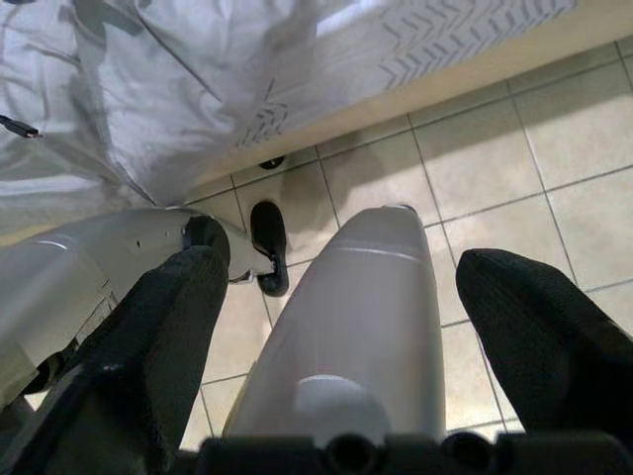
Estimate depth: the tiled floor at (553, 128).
0.668 metres
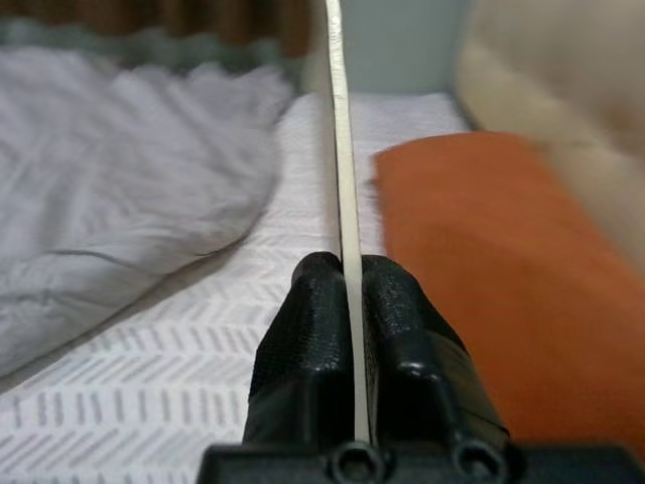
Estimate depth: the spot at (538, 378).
0.286 metres
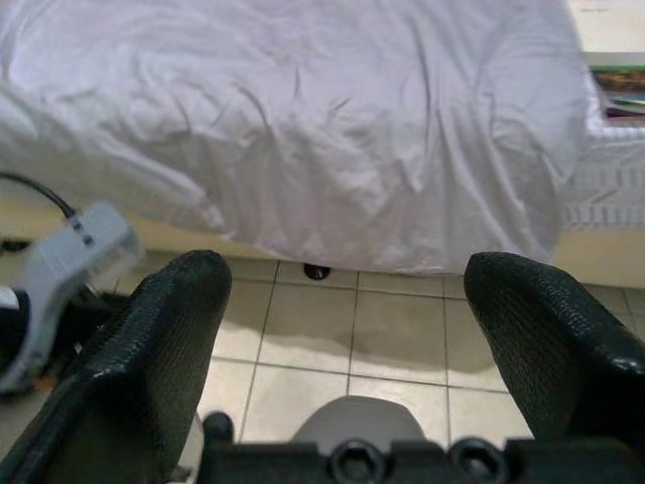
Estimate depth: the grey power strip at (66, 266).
0.210 metres
